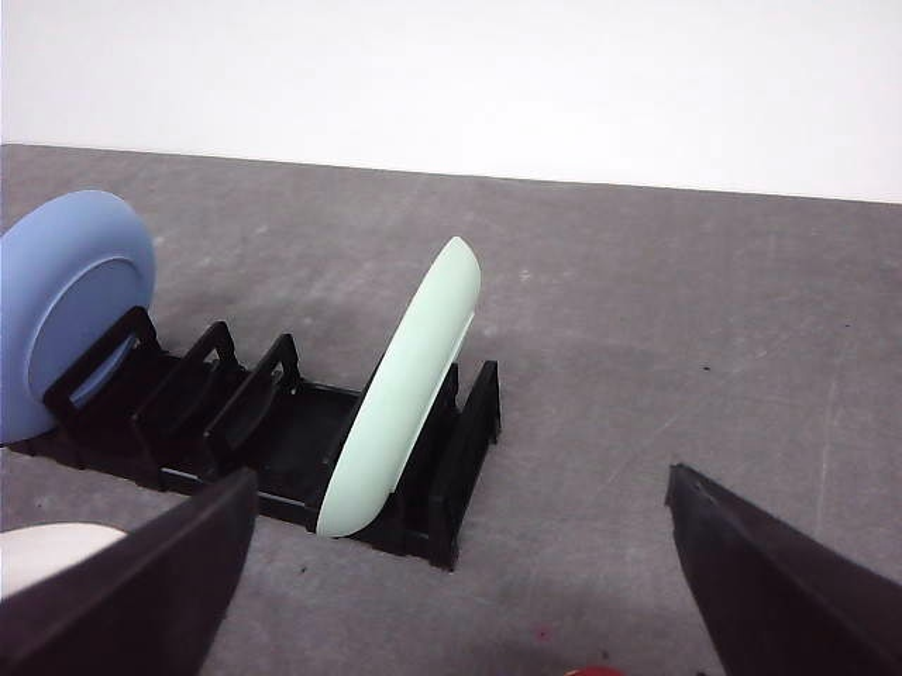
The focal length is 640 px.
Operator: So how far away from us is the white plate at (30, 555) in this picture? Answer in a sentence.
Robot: The picture puts the white plate at (30, 555) at a depth of 41.4 centimetres.
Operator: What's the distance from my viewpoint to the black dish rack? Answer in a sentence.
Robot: The black dish rack is at a depth of 46.7 centimetres.
